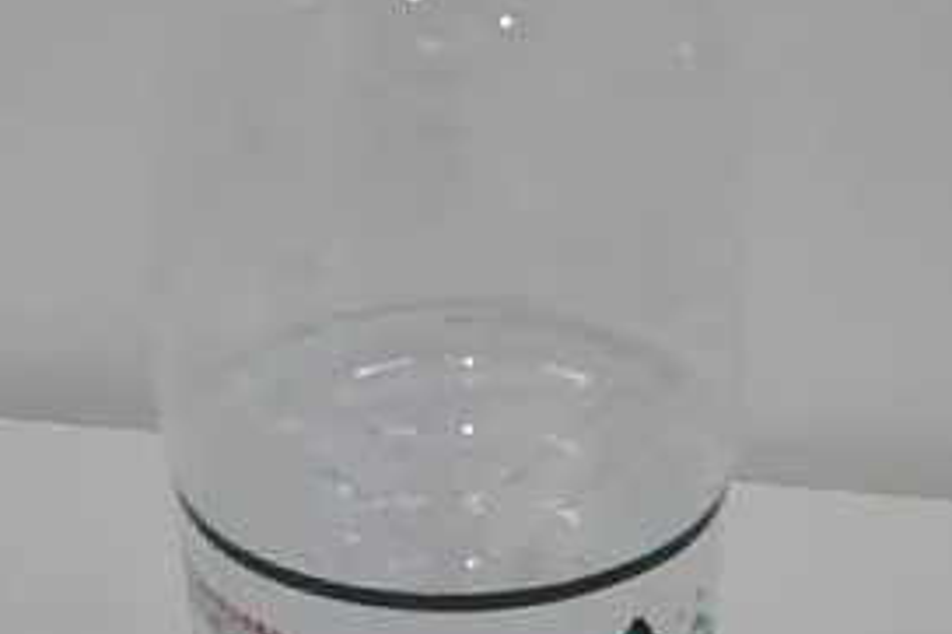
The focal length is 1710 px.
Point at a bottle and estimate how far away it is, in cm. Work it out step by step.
Position in the image: (453, 397)
Opposite edges: (187, 525), (719, 525)
Apparent size = 719 - 187 = 532 px
Real size ~ 5.7 cm
Distance from the camera = focal length * real size / apparent size = 1710 * 5.7 / 532 = 18.3 cm
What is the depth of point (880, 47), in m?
0.37
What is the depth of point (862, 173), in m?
0.39
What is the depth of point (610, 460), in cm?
17.3
